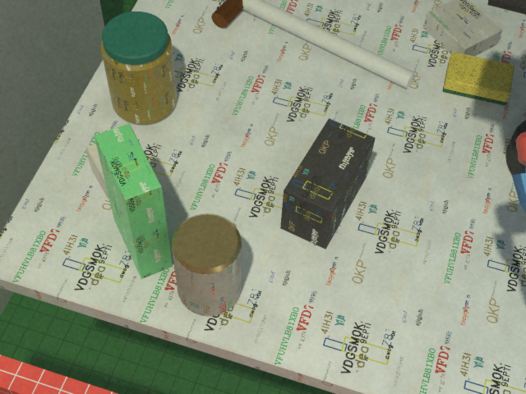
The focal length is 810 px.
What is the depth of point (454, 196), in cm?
103.1
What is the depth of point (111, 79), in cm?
102.2
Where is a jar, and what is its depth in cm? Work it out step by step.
Position in the image: (139, 66)
Endpoints: (133, 11), (143, 123)
Size in the image = √((143 - 133)² + (123 - 11)²) = 112 px
Real size ≈ 14.6 cm
Distance = focal length × real size / size in the image = 810 × 14.6 / 112 = 105.6 cm
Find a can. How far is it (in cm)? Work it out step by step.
Position in the image: (207, 263)
Endpoints: (174, 264), (241, 264)
Size in the image = 241 - 174 = 67 px
Real size ≈ 7.1 cm
Distance = focal length × real size / size in the image = 810 × 7.1 / 67 = 85.8 cm
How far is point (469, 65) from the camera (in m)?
1.122
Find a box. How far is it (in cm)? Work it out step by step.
Position in the image: (326, 183)
Endpoints: (296, 235), (355, 129)
Size in the image = √((355 - 296)² + (235 - 129)²) = 121 px
Real size ≈ 14.5 cm
Distance = focal length × real size / size in the image = 810 × 14.5 / 121 = 97.1 cm
